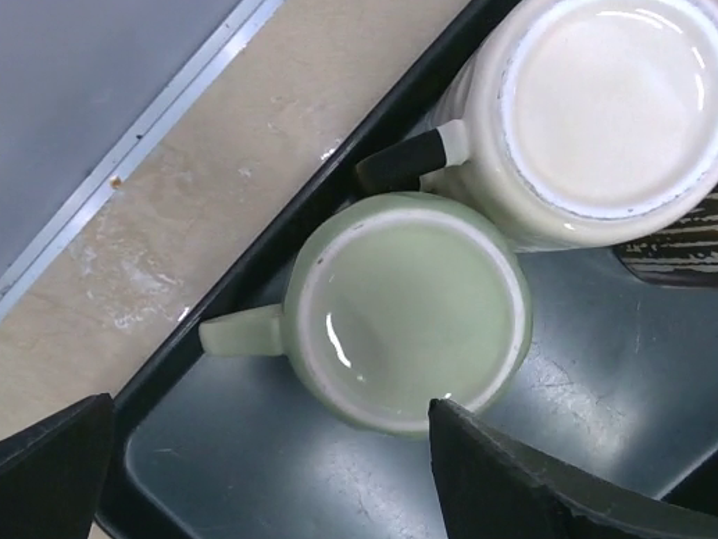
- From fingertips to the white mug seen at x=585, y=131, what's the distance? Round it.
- 13 cm
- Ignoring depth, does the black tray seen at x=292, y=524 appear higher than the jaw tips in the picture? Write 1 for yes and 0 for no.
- 0
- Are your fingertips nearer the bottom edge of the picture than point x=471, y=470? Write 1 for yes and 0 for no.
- 0
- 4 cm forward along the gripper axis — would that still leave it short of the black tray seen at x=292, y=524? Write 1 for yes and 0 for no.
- 0
